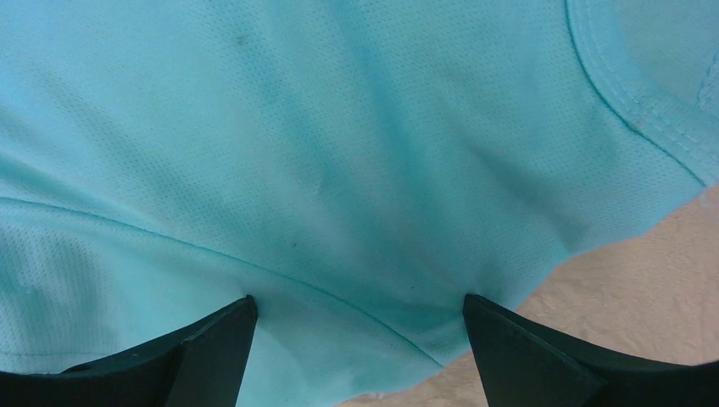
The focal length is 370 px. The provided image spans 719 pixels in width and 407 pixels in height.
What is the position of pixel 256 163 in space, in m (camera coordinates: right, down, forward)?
(-0.036, -0.015, 0.120)

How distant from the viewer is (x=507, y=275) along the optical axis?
0.143 meters

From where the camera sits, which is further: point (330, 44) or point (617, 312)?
point (617, 312)

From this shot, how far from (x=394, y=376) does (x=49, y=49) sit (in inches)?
6.72

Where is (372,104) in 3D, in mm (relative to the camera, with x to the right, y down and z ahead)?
(2, -32, 115)

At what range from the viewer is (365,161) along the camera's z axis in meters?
0.122

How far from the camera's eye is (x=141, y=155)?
11.6cm

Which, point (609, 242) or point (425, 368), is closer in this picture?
point (609, 242)

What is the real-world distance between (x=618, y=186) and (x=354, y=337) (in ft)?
0.368

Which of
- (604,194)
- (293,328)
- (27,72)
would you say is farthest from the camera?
(293,328)

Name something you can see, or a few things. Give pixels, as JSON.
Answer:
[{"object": "ribbed band", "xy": [610, 85]}]

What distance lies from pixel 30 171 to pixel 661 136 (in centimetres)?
20.3

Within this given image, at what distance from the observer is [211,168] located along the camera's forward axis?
120 mm

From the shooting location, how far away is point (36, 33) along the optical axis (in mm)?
103

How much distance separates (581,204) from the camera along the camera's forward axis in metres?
0.129

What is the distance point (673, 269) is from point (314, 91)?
15.7 centimetres

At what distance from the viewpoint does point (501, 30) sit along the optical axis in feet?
0.352

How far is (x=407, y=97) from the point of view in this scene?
11.5 centimetres
